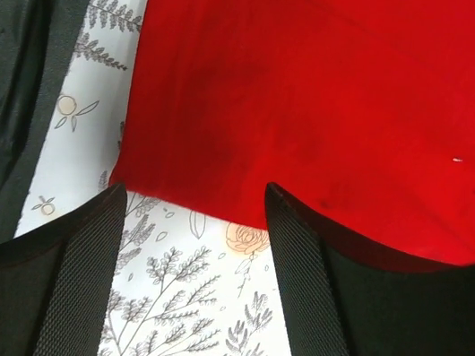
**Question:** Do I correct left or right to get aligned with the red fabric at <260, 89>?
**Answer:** Right.

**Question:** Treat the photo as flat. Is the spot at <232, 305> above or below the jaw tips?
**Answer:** Below.

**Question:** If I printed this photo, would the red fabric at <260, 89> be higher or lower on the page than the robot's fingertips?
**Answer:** Higher.

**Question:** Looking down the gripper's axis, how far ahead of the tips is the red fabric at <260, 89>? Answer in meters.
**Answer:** 0.045 meters forward.

